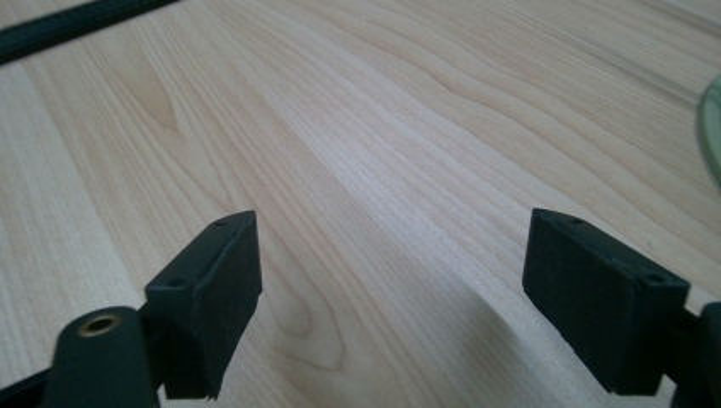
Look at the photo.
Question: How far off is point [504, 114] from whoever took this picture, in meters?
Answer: The depth is 0.157 m.

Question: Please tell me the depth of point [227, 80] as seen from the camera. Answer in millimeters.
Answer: That's 171 mm.

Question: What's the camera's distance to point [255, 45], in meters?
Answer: 0.185 m or so.

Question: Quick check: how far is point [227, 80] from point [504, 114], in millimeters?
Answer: The distance is about 126 mm.

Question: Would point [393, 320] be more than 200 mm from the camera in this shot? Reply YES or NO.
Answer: NO

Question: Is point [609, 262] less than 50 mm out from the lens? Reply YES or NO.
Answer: NO

